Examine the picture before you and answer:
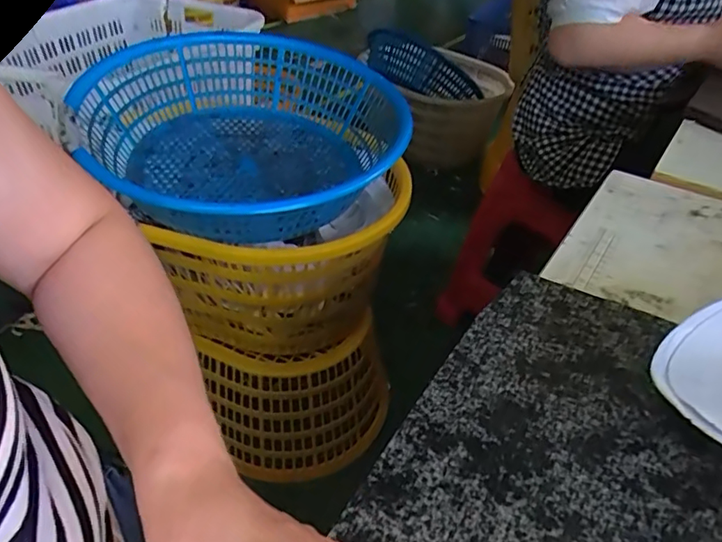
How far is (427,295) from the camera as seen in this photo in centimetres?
143.7

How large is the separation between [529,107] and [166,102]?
70.8 cm

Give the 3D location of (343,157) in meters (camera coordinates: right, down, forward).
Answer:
(-0.032, -0.210, 1.007)

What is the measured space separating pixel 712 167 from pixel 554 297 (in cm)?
41.1

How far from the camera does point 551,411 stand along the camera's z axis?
37.0cm

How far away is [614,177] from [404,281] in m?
0.858

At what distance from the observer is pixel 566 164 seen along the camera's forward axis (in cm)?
103.3

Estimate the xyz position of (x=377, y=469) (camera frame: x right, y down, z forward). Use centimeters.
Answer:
(1.0, 12.1, 33.4)

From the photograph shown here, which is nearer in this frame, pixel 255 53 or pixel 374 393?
pixel 255 53

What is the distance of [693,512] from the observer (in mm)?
318

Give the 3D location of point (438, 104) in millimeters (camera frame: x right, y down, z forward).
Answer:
(288, -613, 2016)

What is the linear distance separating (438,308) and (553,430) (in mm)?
1052

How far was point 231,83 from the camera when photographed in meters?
1.097

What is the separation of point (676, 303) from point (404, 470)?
31.0 centimetres

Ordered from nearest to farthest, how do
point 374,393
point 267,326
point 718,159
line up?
1. point 718,159
2. point 267,326
3. point 374,393

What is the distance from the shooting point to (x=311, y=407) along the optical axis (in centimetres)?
103.4

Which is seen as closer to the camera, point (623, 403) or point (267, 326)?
point (623, 403)

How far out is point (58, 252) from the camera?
0.304 m

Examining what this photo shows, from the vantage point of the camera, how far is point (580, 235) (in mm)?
557

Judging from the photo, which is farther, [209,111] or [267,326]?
[209,111]

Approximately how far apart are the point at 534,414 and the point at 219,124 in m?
0.870

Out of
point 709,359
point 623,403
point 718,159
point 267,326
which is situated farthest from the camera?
point 267,326

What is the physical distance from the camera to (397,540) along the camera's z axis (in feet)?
0.986
